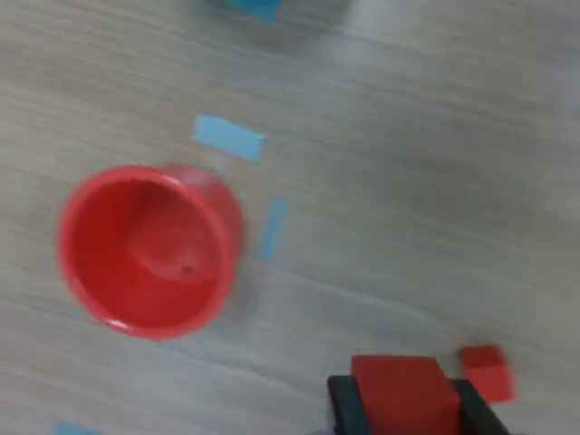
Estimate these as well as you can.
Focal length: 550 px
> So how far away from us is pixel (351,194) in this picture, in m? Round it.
Close to 0.34 metres.
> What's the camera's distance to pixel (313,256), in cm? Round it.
Maybe 36 centimetres.
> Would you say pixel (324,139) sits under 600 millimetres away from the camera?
Yes.
